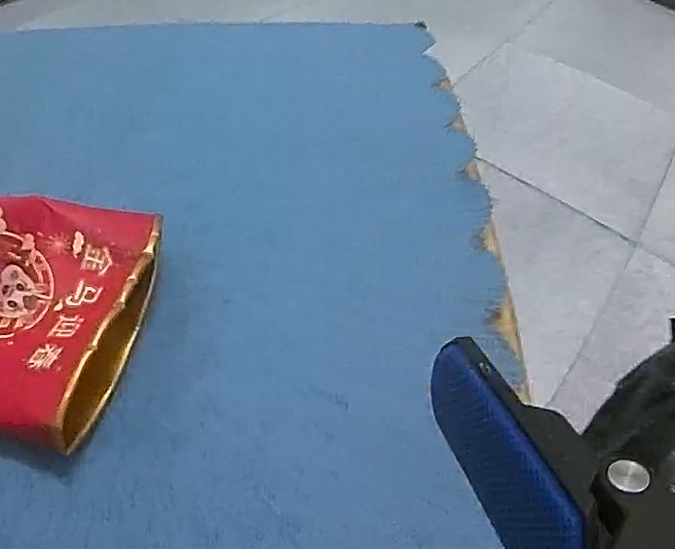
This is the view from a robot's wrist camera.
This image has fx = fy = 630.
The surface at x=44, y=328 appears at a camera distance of 19 centimeters.
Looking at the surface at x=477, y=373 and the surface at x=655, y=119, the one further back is the surface at x=655, y=119.
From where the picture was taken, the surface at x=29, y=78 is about 31 centimeters away.
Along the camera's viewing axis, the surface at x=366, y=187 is 27 centimeters out.
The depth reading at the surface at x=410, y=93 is 31 centimeters.
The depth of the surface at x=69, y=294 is 20 centimeters.
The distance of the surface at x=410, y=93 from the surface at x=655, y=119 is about 121 centimeters.
